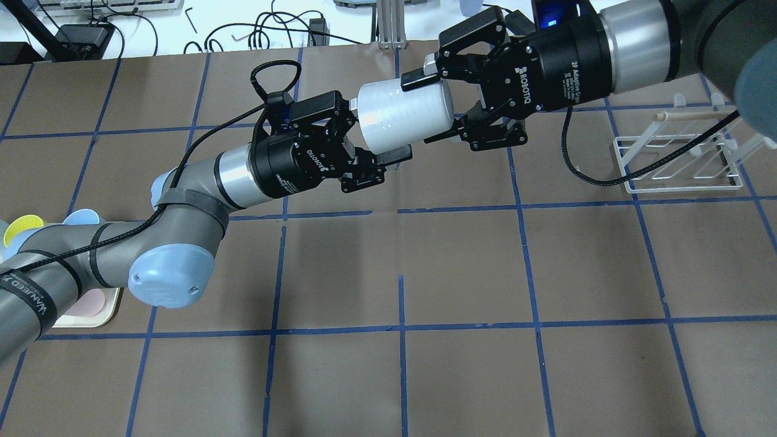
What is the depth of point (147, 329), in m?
0.807
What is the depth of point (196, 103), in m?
1.037
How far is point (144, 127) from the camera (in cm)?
101.2
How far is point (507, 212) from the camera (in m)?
0.868
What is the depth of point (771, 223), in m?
0.832
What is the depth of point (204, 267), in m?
0.465
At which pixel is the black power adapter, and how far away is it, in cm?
(319, 25), 120.9 cm
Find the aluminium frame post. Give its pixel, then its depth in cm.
(391, 13), 97.4 cm
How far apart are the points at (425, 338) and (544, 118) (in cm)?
55.6
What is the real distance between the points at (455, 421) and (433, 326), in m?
0.160
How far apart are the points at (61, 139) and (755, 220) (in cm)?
152.7
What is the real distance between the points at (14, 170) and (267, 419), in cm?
85.0
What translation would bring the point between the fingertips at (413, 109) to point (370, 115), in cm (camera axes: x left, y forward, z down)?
4.4, -2.1, 1.1
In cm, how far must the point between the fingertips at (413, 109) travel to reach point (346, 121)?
7.3
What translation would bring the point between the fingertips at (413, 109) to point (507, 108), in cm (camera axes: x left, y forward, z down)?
-8.8, -3.1, 0.7
